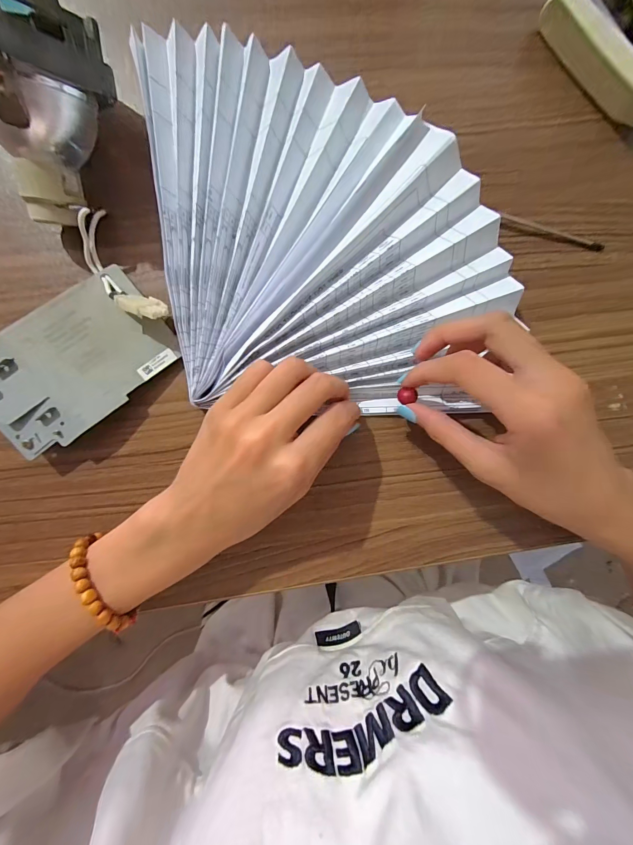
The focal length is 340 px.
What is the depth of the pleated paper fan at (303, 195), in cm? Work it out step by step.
Edge pixels: (159, 218), (500, 218)
Physical size ≈ 20.5 cm
Apparent size = 500 − 159 = 341 px
Distance from the camera = focal length × physical size ÷ apparent size = 340 × 20.5 ÷ 341 = 20.4 cm
